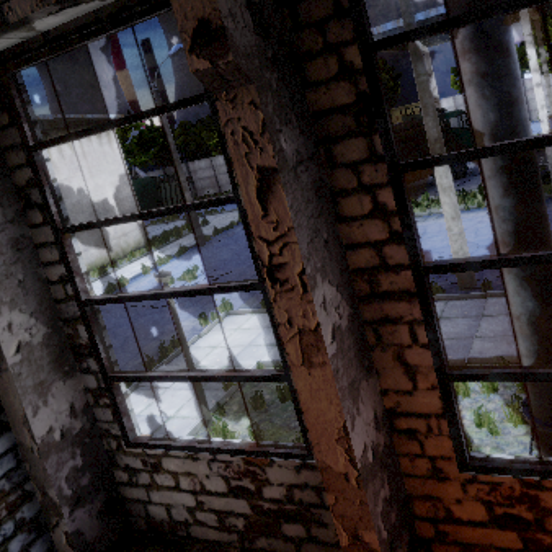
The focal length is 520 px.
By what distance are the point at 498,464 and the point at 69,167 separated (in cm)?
2818

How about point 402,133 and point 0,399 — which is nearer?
point 0,399

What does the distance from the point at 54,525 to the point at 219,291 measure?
3998mm

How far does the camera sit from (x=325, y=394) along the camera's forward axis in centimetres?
469

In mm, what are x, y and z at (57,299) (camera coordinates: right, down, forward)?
(-2794, 226, 7341)

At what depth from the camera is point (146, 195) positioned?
161ft

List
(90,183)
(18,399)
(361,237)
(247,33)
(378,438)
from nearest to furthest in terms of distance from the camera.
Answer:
1. (247,33)
2. (361,237)
3. (378,438)
4. (18,399)
5. (90,183)

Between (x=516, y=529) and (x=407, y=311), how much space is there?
2358 mm

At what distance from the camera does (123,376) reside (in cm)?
731

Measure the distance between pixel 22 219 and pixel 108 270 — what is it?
2337cm

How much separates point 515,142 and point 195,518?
6.25 metres

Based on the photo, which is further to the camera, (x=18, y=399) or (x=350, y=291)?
(x=18, y=399)

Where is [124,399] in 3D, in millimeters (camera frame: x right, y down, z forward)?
(-1963, 1557, 7672)

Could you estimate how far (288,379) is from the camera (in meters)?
5.97

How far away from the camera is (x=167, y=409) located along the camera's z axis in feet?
41.2

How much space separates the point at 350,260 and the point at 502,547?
3178 millimetres

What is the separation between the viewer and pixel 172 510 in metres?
7.77

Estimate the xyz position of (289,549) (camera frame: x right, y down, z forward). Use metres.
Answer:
(0.23, 3.17, 6.92)

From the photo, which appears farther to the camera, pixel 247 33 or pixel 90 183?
pixel 90 183

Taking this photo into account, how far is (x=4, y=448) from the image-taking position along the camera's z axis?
7272mm

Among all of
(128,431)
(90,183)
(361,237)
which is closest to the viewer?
(361,237)

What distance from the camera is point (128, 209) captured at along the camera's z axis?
105 feet

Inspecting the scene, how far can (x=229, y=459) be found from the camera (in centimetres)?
686
